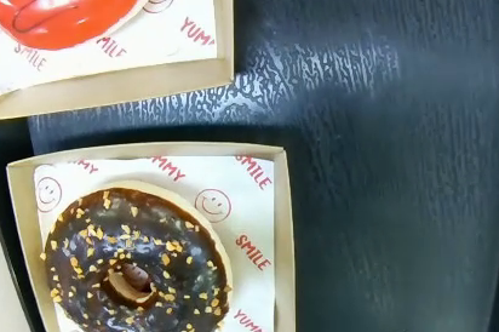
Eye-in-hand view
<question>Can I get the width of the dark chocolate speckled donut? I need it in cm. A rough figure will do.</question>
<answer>8 centimeters</answer>
